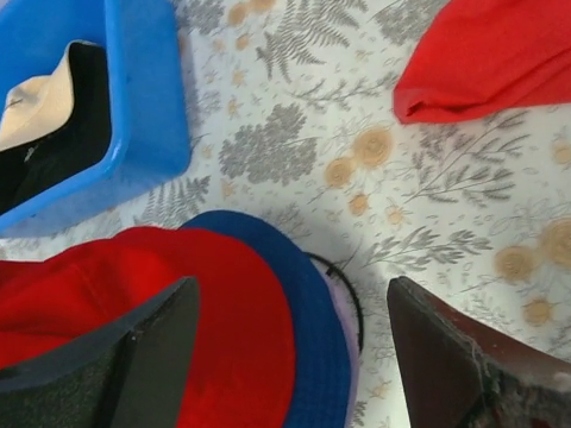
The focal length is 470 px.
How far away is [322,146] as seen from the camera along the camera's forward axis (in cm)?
46.2

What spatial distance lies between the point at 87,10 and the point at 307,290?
53.2cm

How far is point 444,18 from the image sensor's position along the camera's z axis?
14.64 inches

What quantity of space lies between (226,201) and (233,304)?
0.855 feet

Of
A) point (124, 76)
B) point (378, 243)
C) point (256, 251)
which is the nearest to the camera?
point (256, 251)

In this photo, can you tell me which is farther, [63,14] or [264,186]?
[63,14]

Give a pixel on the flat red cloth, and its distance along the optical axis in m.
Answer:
[541,27], 0.336 m

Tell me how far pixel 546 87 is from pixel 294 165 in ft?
0.77

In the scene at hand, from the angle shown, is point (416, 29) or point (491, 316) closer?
point (491, 316)

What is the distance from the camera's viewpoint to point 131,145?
466mm

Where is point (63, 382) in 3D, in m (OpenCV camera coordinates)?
(-0.031, 0.024, 0.065)

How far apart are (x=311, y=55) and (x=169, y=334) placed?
0.42 meters

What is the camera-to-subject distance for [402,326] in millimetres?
127

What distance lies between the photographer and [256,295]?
288mm

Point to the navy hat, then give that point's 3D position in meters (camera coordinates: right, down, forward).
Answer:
(309, 384), at (0.015, 0.106, 0.287)

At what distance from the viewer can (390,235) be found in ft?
1.34

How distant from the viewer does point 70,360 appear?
0.08m

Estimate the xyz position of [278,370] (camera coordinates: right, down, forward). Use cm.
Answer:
(-0.4, 9.3, 27.5)

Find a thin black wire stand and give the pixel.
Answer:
[353,295]

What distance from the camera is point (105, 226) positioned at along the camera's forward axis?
65.0 centimetres
